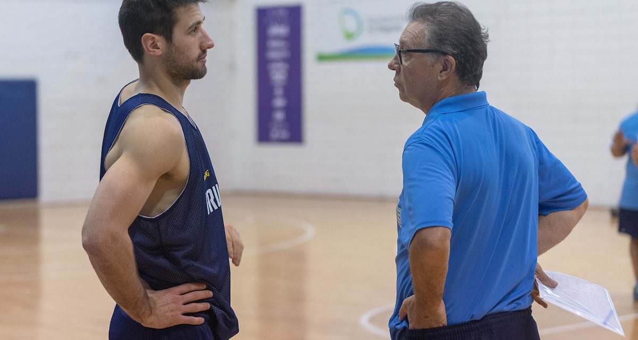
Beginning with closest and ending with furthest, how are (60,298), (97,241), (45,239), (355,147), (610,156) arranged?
1. (97,241)
2. (60,298)
3. (45,239)
4. (610,156)
5. (355,147)

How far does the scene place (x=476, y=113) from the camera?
346cm

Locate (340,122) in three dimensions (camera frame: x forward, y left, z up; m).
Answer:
(23.11, -0.33, 0.74)

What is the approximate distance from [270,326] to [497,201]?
5866 millimetres

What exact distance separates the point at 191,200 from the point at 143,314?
309 mm

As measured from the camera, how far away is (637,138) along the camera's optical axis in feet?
35.7

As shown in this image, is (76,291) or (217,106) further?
(217,106)

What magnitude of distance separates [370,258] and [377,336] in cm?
487

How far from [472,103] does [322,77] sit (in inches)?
785

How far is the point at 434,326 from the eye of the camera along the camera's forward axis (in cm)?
333

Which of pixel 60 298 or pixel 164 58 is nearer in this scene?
pixel 164 58

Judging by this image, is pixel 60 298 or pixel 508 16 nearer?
pixel 60 298

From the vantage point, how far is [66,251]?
1437cm

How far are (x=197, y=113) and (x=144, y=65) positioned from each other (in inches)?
804

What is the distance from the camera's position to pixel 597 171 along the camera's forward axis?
19.4 meters

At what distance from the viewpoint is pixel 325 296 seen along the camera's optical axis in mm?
10742

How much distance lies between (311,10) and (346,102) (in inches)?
65.0

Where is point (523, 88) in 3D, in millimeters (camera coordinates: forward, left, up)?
(20125, -2759, 1092)

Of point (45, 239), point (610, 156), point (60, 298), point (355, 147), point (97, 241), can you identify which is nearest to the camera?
point (97, 241)

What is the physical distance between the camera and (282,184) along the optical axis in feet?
79.2

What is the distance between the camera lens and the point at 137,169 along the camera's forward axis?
11.0ft

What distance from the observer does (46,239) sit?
51.5 ft

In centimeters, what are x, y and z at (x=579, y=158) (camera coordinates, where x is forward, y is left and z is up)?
(1953, -341, 15)
